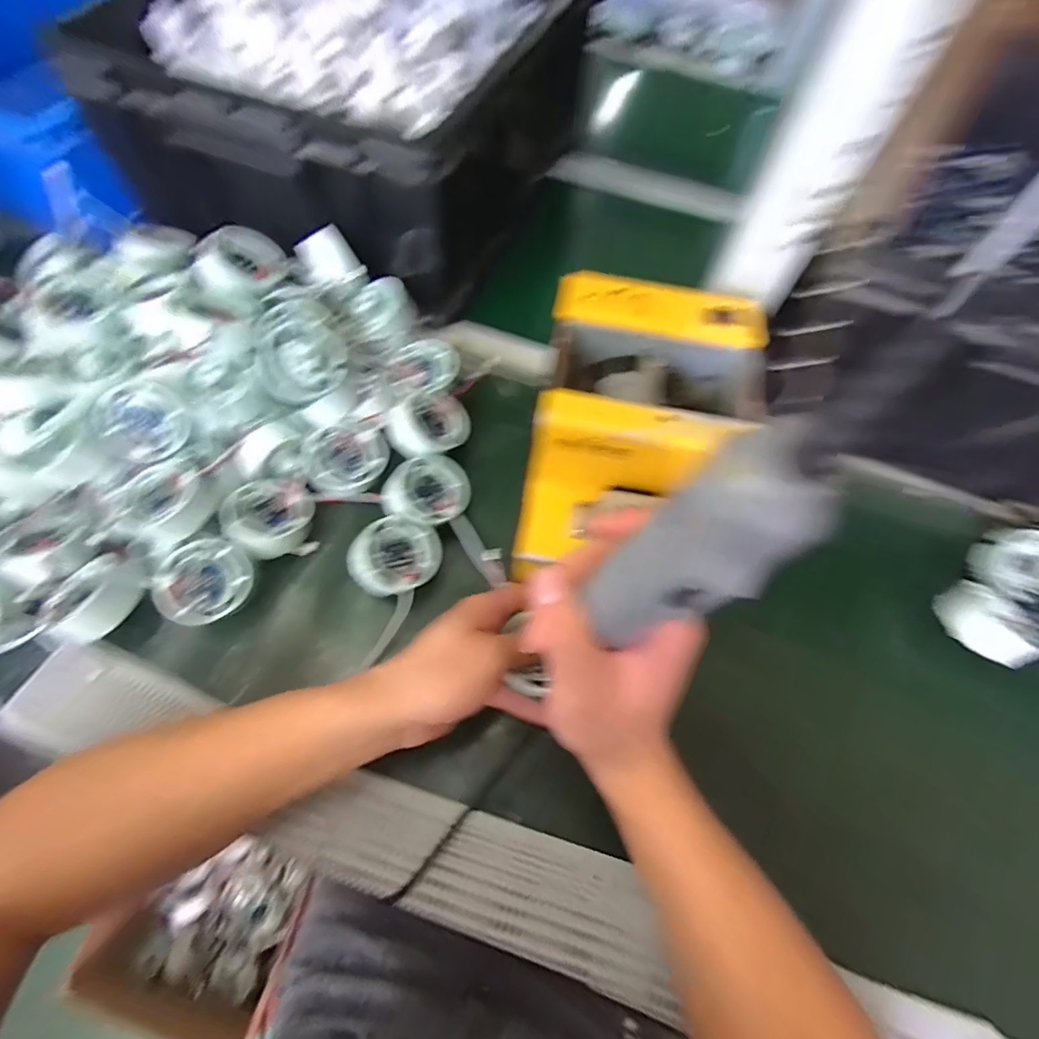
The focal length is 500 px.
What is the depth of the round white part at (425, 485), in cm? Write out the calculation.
Edges: (380, 493), (472, 493)
Actual size ≈ 7.1 cm
Size in pixels = 472 − 380 = 92 px
Depth = focal length × actual size ÷ size in pixels = 500 × 7.1 ÷ 92 = 38.6 cm
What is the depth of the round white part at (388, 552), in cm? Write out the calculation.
Edges: (346, 556), (442, 556)
Actual size ≈ 7.0 cm
Size in pixels = 442 − 346 = 96 px
Depth = focal length × actual size ÷ size in pixels = 500 × 7.0 ÷ 96 = 36.5 cm
